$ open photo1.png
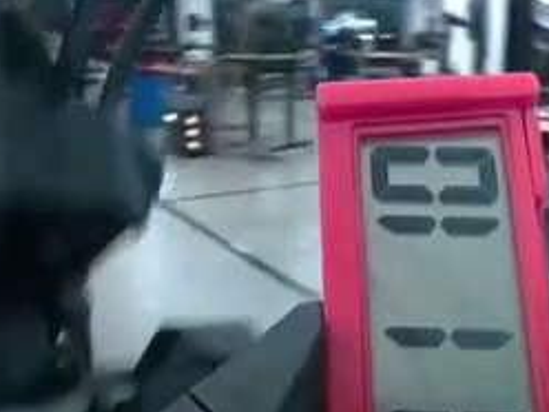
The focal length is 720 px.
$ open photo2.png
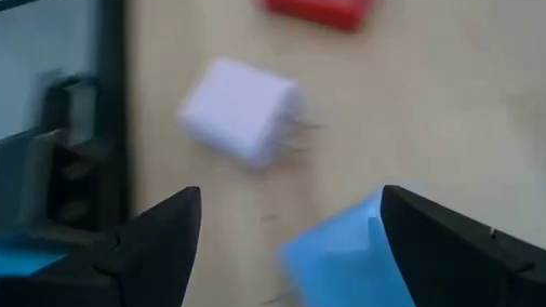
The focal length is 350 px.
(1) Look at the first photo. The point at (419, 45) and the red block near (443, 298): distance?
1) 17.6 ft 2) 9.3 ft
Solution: 1
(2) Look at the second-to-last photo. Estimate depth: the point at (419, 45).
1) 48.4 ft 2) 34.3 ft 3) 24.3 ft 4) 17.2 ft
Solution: 4
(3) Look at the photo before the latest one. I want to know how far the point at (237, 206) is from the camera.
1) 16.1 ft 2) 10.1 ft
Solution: 1
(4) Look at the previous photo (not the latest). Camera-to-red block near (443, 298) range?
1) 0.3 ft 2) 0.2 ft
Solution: 1
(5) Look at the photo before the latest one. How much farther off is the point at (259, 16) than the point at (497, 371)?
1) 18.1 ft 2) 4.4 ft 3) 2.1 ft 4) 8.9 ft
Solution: 1
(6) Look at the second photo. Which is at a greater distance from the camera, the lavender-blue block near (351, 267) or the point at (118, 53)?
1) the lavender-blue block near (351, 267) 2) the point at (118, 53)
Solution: 2
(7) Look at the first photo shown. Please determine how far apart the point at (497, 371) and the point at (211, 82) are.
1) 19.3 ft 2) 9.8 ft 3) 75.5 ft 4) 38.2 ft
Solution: 1
